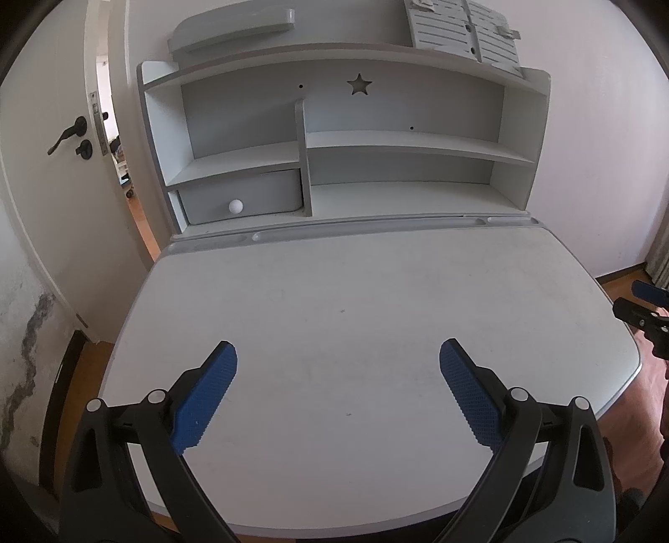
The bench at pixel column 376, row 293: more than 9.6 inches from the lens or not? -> Yes.
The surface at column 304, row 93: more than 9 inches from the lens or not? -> Yes.
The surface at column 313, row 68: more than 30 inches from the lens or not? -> No.
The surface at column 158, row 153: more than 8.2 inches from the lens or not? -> Yes.
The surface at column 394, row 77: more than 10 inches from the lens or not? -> Yes.
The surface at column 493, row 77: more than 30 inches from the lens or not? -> No.
